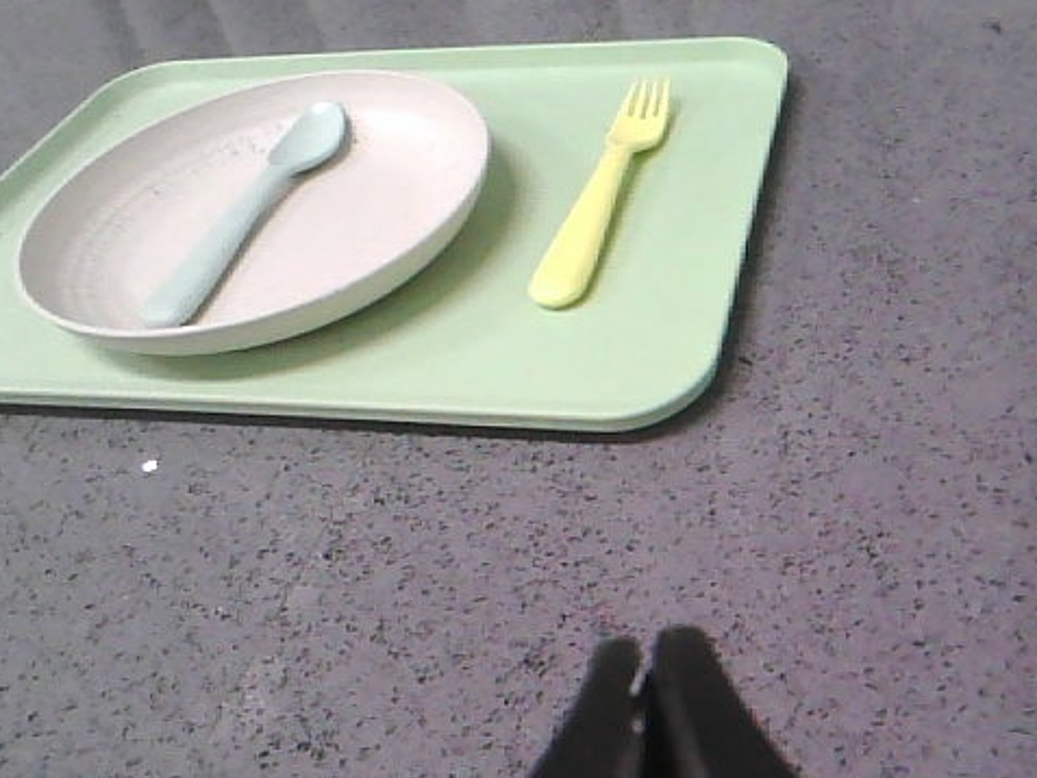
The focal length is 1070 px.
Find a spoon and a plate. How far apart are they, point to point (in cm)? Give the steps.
Spoon: at (316, 133), depth ≈ 51.2 cm
Plate: at (364, 220), depth ≈ 46.6 cm
Offset across the image ≈ 6.1 cm
Depth offset = 51.2 − 46.6 = 4.6 cm
Total distance = √(offset across the image² + depth offset²) = √(6.1² + 4.6²) = 7.6 cm
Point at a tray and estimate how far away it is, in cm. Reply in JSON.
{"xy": [457, 348], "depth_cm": 39.3}
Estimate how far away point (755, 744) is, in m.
0.088
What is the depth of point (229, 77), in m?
0.597
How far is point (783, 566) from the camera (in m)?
0.304
